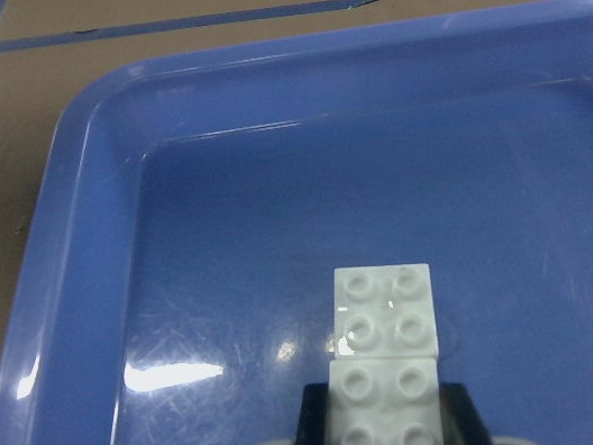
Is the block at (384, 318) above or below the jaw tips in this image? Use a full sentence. In the image, the block at (384, 318) is above the jaw tips.
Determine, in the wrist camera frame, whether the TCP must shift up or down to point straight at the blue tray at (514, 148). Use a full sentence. Pointing the TCP at the blue tray at (514, 148) means moving it in the image up.
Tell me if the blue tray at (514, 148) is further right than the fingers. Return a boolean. true
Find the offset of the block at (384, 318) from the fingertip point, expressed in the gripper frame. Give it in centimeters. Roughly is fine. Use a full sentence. The hand-frame displacement from the fingertips to the block at (384, 318) is 0 cm to the right, 3 cm up and 1 cm forward.
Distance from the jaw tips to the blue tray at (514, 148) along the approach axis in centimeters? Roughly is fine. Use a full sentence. The approach depth from the fingertips to the blue tray at (514, 148) is about 8 cm.
